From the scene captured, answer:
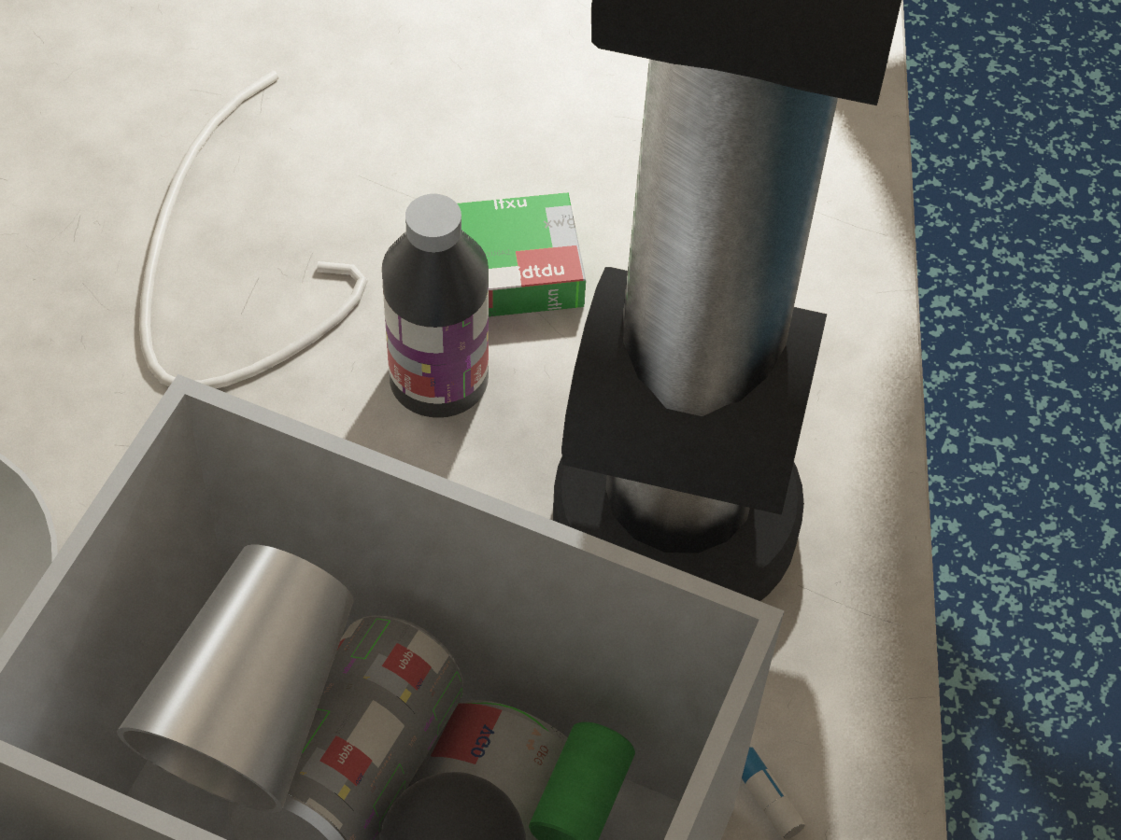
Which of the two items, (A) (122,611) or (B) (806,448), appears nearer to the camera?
(A) (122,611)

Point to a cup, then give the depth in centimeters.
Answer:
(245, 680), 86.4 centimeters

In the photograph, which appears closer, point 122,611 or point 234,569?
point 234,569

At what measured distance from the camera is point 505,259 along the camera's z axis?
1.229 meters

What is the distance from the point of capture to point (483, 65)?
1355 millimetres

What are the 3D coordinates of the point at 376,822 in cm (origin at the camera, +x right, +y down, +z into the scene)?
(-8.4, 18.5, 93.2)

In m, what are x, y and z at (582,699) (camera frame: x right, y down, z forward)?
(0.011, 0.140, 1.017)

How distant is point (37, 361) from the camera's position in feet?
3.975

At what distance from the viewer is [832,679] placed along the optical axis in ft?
3.644

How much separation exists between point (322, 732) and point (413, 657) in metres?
0.062

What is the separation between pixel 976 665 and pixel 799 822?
96.6cm

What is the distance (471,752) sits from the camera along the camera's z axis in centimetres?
98.3

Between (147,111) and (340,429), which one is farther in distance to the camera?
(147,111)

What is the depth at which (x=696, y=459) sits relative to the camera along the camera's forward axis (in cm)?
101.1

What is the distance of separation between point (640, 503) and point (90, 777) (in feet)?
1.034

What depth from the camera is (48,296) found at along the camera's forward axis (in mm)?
1239

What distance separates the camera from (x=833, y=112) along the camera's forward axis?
868 mm

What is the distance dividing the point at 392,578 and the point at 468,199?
1.200 ft
